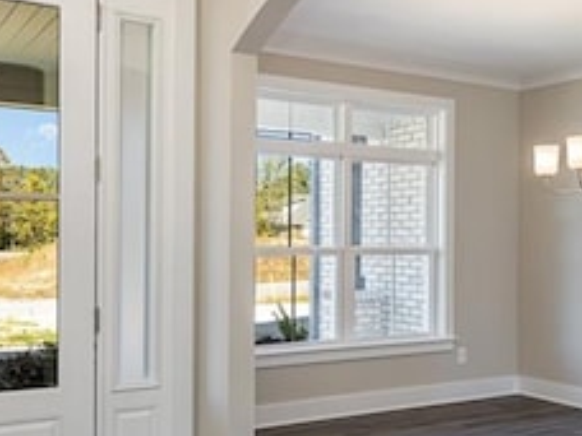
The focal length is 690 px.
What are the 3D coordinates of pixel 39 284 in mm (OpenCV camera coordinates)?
(-1068, 280, 2771)

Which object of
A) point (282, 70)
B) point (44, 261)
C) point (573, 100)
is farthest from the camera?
point (573, 100)

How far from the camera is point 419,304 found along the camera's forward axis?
5972 mm

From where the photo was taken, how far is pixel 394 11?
14.8ft

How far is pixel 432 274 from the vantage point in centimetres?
600

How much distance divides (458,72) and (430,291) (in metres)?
1.82

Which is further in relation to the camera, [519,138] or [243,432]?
[519,138]

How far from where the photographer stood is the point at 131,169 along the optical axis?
303 centimetres

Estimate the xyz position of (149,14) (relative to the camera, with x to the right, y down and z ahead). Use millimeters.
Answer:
(-652, -913, 3051)

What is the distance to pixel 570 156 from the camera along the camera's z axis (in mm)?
4241

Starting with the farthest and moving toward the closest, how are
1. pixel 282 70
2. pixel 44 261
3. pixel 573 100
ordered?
pixel 573 100 → pixel 282 70 → pixel 44 261

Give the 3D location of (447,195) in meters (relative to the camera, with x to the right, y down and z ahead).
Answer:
(1.23, -0.18, 5.96)

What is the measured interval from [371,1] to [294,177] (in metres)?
1.50

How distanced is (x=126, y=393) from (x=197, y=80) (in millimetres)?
1462

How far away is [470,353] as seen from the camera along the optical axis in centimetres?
607

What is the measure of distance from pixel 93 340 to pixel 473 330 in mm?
3997

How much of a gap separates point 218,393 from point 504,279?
3935mm

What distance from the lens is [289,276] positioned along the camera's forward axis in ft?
17.4

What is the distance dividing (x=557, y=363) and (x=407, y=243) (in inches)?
63.3

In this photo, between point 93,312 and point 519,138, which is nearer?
point 93,312

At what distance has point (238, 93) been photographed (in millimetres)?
3001

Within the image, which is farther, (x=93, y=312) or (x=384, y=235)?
(x=384, y=235)

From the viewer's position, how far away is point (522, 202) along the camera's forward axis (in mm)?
6447
